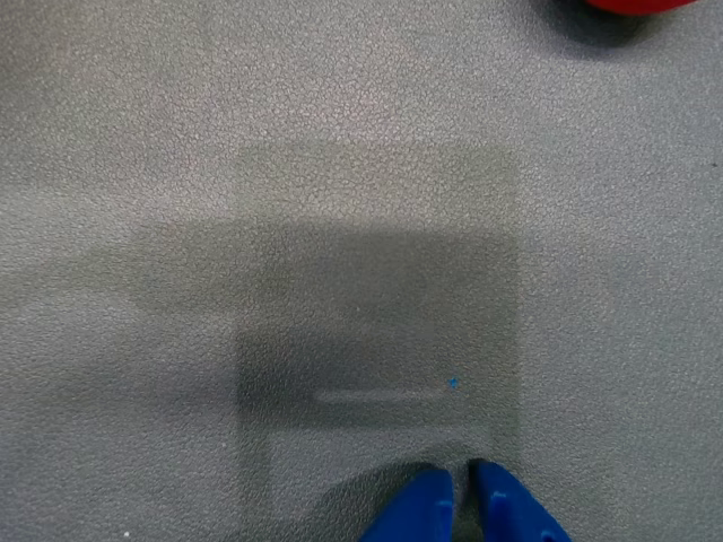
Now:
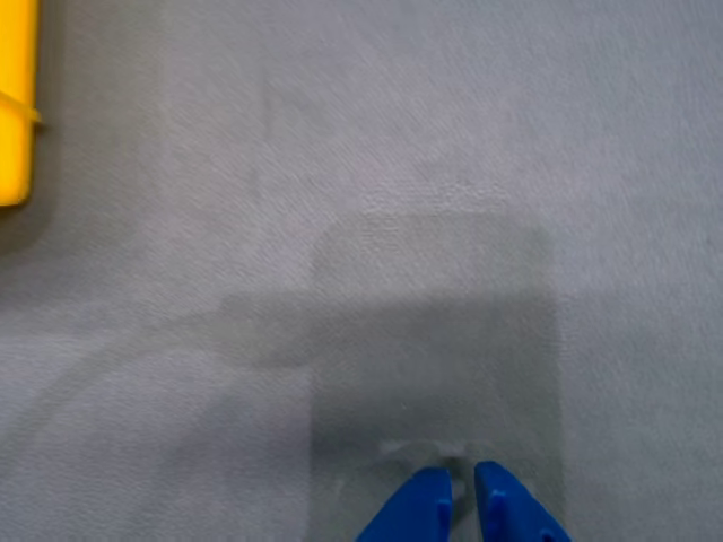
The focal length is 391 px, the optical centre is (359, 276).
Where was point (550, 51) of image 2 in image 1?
out of view
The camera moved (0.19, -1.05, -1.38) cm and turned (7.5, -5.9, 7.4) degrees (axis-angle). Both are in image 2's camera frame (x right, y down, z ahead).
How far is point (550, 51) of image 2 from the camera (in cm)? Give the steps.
In image 1: out of view, so can't triangulate
Estimated depth ≈ 12.2 cm
